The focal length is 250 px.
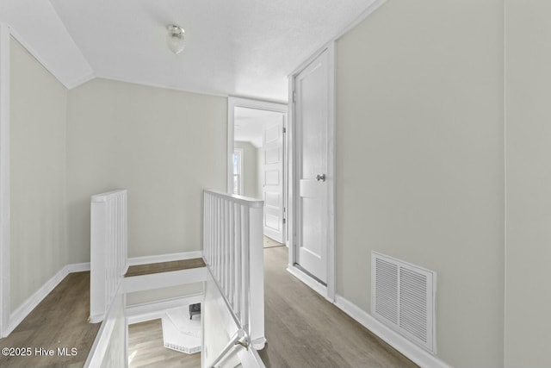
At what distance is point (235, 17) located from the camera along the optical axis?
176cm

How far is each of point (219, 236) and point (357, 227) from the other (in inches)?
47.5

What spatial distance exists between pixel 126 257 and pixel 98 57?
204 centimetres

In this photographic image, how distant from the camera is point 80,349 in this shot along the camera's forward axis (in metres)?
1.49

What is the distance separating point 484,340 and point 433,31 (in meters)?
1.49

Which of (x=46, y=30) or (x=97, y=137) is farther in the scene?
(x=97, y=137)

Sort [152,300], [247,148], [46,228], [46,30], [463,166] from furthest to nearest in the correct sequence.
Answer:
1. [247,148]
2. [152,300]
3. [46,228]
4. [46,30]
5. [463,166]

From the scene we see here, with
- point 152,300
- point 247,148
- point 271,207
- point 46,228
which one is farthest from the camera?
point 247,148

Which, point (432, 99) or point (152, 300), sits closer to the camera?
point (432, 99)

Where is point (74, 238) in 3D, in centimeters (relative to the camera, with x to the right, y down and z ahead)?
(-212, 57, 262)

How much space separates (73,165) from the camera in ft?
8.57

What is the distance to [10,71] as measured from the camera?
64.5 inches

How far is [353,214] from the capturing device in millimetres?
1850

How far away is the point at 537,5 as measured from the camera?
91 cm

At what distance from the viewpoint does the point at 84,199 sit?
2.66m

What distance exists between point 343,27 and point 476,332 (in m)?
2.03

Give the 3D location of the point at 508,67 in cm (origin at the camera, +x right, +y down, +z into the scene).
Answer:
(92, -46, 99)

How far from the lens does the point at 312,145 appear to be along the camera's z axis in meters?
2.37

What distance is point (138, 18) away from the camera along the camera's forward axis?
178cm

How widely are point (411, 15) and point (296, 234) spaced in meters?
2.04

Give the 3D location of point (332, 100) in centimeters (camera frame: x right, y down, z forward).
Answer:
(46, -68, 202)

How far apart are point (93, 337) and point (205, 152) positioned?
213cm
